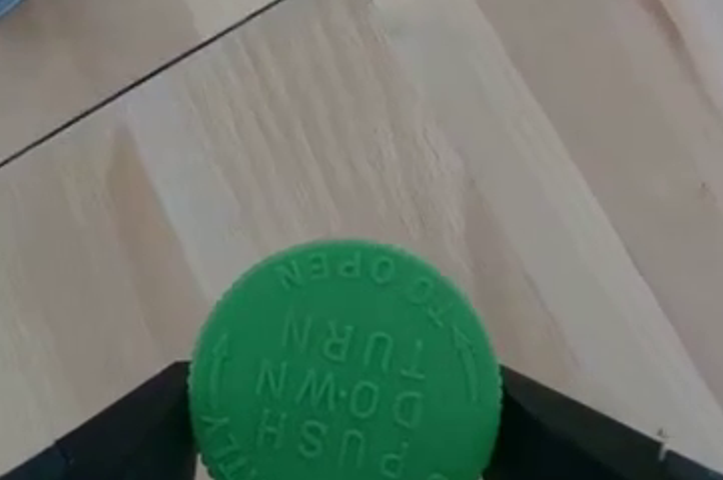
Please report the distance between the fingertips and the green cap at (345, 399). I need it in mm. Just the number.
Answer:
21
